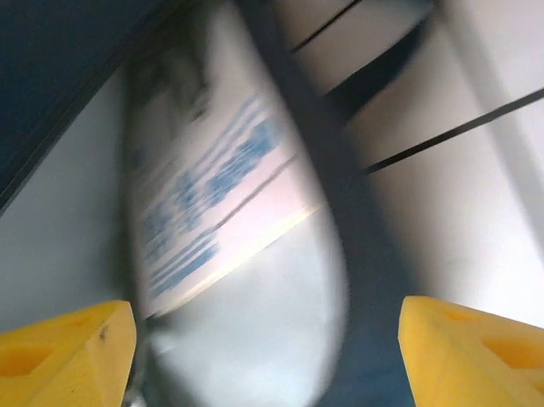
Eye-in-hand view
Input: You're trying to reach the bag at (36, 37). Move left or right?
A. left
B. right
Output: A
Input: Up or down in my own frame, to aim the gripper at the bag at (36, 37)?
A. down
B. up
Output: B
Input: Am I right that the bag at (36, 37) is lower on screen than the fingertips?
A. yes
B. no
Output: B
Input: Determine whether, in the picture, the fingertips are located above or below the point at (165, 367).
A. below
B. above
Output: B
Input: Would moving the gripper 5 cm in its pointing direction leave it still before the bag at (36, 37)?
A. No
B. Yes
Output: B
